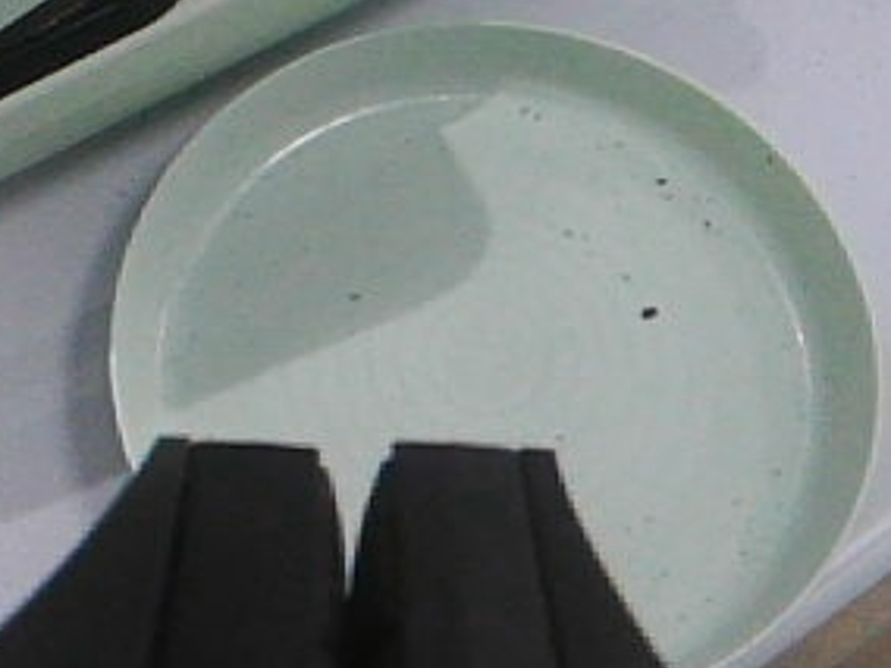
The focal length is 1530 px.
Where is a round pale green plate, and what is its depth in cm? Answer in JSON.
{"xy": [512, 236], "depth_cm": 40.3}
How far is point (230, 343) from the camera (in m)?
0.384
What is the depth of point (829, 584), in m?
0.360
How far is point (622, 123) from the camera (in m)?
0.419
